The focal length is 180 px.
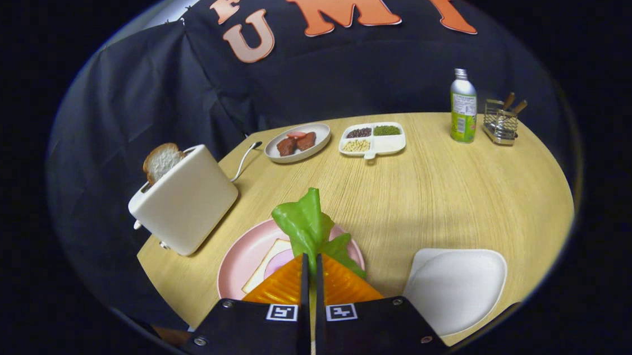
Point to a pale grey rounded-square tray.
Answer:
(457, 288)

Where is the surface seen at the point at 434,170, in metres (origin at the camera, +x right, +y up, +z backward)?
(0.212, 0.015, -0.281)

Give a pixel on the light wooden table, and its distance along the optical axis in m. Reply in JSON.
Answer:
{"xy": [442, 196], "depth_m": 0.235}

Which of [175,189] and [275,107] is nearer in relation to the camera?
[175,189]

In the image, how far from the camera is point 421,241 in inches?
7.77

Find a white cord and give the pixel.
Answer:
(242,160)

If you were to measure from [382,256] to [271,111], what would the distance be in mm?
934

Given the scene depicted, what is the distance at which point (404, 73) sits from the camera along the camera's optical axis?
1.578ft

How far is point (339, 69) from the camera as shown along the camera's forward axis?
575 mm

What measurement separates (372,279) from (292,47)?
2.788ft

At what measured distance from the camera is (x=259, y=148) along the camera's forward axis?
62.7 centimetres

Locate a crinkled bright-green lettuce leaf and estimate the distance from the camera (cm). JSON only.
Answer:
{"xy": [308, 227], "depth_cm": 15.2}

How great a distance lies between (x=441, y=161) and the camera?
29.2 cm

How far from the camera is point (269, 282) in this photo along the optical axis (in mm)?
93

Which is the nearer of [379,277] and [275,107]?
[379,277]

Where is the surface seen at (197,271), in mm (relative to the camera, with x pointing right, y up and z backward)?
(-223, -202, -250)

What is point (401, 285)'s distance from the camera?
160 mm

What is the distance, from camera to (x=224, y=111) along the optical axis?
3.191ft

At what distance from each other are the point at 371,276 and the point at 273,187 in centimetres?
29.2

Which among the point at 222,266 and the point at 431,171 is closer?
the point at 222,266

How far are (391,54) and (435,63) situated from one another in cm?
15.7
